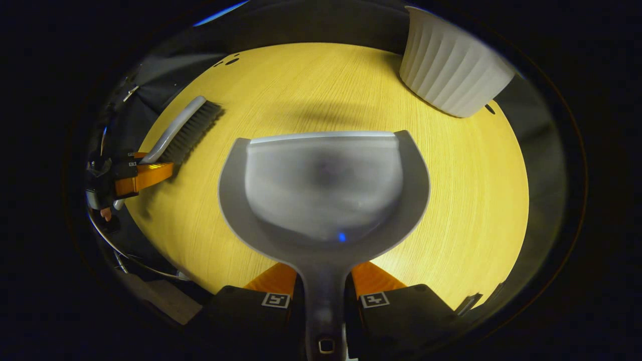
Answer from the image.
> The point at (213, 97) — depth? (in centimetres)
23.8 cm
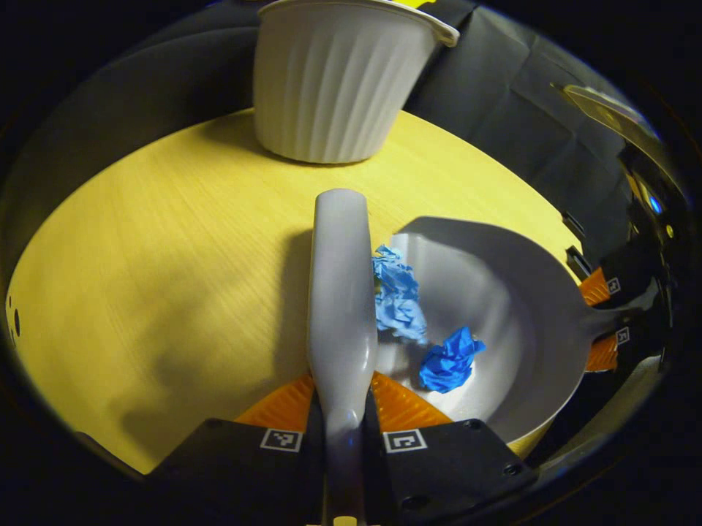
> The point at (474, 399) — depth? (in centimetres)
15.7 cm
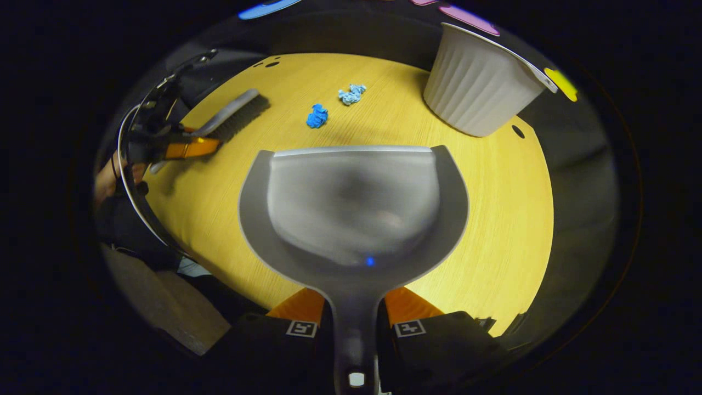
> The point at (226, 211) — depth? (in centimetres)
20.3 cm
